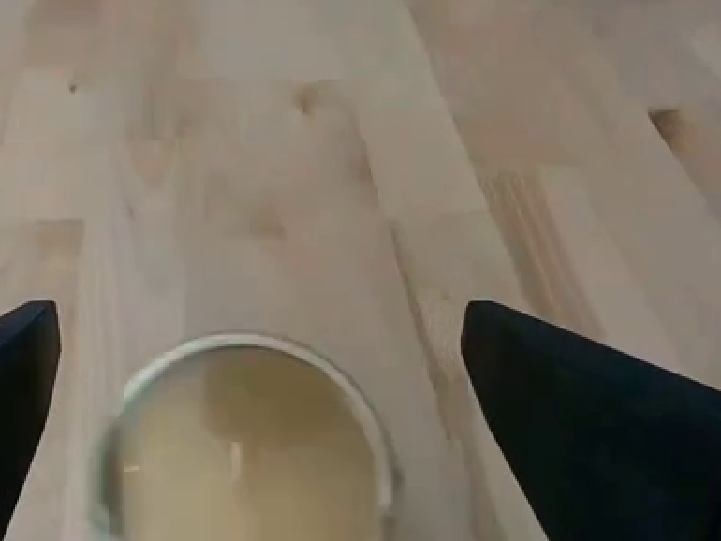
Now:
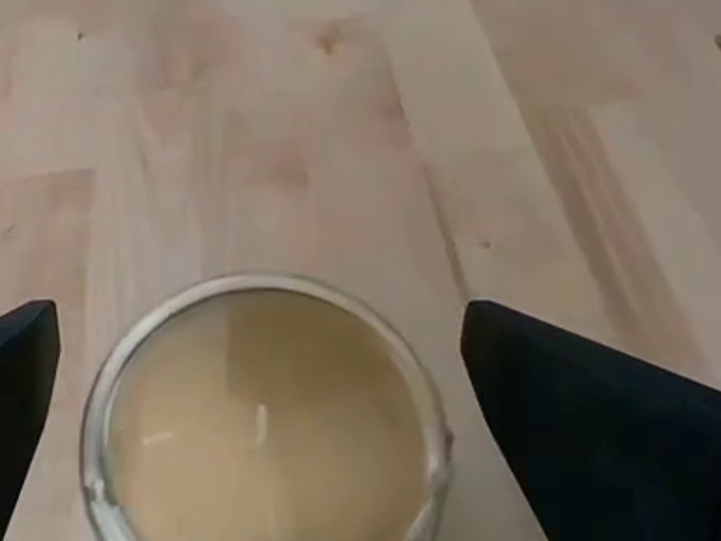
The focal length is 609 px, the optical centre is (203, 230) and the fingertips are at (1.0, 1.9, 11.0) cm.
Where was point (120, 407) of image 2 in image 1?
[125, 450]
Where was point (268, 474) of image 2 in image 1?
[244, 508]
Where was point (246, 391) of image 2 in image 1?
[226, 434]
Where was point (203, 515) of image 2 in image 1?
out of view
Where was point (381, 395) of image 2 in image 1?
[339, 440]
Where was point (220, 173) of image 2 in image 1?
[202, 224]
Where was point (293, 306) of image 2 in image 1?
[269, 361]
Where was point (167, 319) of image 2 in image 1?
[162, 373]
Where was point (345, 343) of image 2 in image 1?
[311, 395]
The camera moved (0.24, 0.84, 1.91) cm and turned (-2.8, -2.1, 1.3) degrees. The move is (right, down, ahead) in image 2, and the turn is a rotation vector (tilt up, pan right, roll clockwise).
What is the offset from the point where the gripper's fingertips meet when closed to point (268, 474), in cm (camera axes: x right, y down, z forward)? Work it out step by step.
Same point in image 1: (244, 508)
Lens distortion: small
Without the rotation = (244, 508) rotated by (2.8, 2.1, -1.3) degrees = (271, 472)
Parallax in x = 271 − 268 = 3 px, too small to triangulate
Depth by eye ≈ 9.3 cm
Right of the camera = (x − centre x) × depth ÷ focal length = (268 − 203) × 9.3 ÷ 609 = 1.0 cm
Down from the camera = (y − centre y) × depth ÷ focal length = (474 − 230) × 9.3 ÷ 609 = 3.7 cm
Offset = (right, down, depth) − fingertips = (1.0, 3.7, 9.3) − (1.0, 1.9, 11.0) = (0.0, 1.8, -1.7) cm
Between the fingers? maybe
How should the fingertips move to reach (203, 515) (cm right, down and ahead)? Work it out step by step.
Same point in image 1: out of view, so can't triangulate
Depth by eye ≈ 9.2 cm
Right of the camera = (x − centre x) × depth ÷ focal length = (203 − 203) × 9.2 ÷ 609 = 0.0 cm
Down from the camera = (y − centre y) × depth ÷ focal length = (515 − 230) × 9.2 ÷ 609 = 4.3 cm
Offset = (right, down, depth) − fingertips = (0.0, 4.3, 9.2) − (1.0, 1.9, 11.0) = (-1.0, 2.4, -1.8) cm
Between the fingers? maybe
